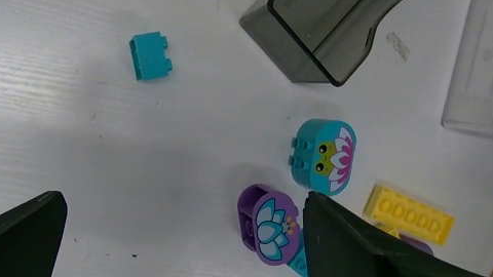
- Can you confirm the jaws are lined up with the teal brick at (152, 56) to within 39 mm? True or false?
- false
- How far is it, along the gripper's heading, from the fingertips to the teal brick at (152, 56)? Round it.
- 6 in
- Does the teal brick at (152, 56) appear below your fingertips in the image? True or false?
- false
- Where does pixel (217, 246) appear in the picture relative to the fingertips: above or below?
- below
